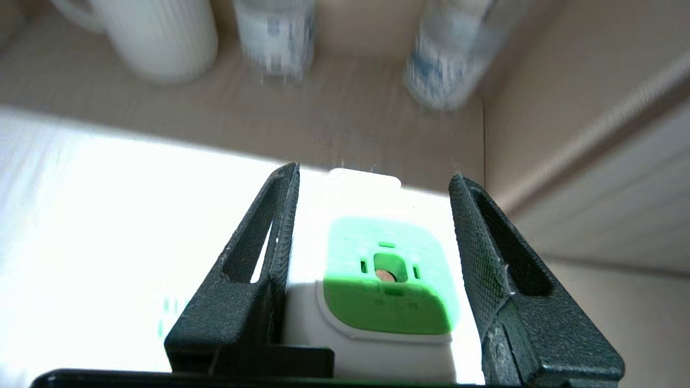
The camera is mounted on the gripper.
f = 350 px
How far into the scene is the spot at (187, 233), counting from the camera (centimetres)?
30.8 cm
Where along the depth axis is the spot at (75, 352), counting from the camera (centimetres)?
25.9 cm
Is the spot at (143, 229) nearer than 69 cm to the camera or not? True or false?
true
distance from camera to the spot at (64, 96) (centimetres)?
35.3 cm
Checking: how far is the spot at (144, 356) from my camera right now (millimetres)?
259 mm
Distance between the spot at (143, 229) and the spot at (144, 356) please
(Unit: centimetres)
10.6 cm
